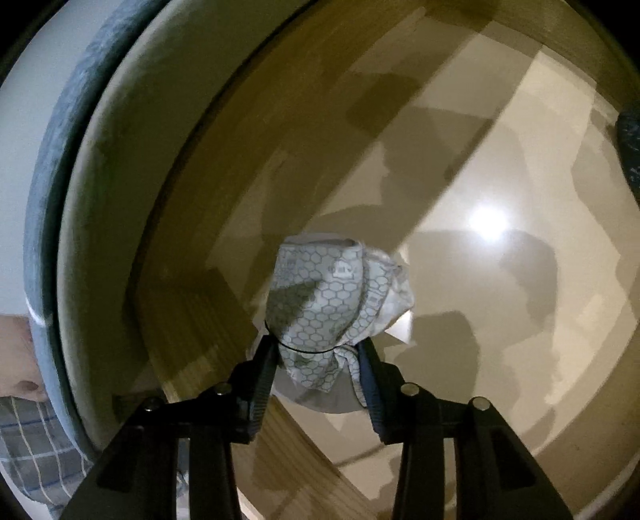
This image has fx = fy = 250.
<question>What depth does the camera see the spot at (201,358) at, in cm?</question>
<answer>Looking through the camera, the spot at (201,358) is about 16.8 cm away.</answer>
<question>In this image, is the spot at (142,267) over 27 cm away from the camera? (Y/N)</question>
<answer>N</answer>
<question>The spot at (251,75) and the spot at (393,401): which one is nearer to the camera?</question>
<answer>Depth-wise, of the spot at (251,75) and the spot at (393,401), the nearer is the spot at (393,401).</answer>
